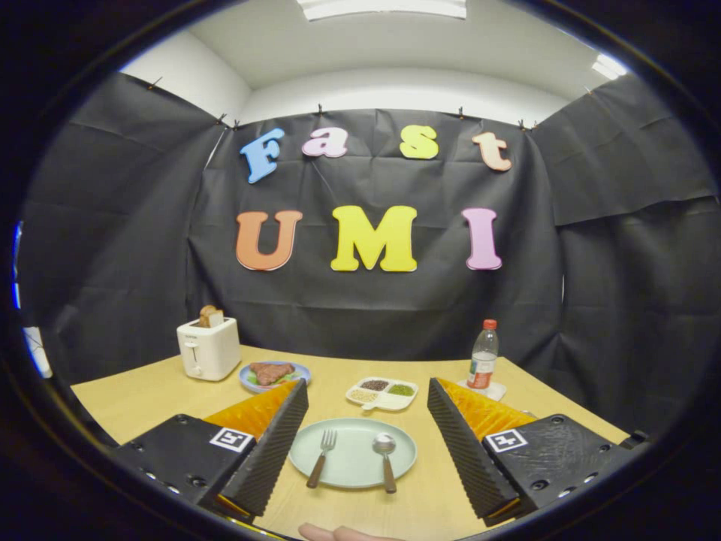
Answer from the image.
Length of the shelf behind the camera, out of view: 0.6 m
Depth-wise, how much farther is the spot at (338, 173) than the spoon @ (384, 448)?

0.778 m.

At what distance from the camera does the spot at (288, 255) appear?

1.022 m.

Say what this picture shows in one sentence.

A wide-angle view shows a two-jawed gripper over a light wooden table set with a plate, cutlery, food, a toaster and a bottle, in front of a black cloth backdrop with colorful letters.

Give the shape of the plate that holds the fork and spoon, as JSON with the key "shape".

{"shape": "round"}

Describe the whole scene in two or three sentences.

A light wooden table stands in front of black cloth hangings, with large colorful letters spelling "Fast UMI" on the back one. On the table are a white toaster with bread in it, a plate of what looks like meat on greens, a divided dish of small foods, a bottle with a red cap, and a green plate with a fork and spoon. The black jaws of a gripper reach in from both sides, and some fingertips show at the bottom edge.

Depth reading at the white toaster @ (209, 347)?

0.482 m.

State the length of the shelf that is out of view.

0.6 m

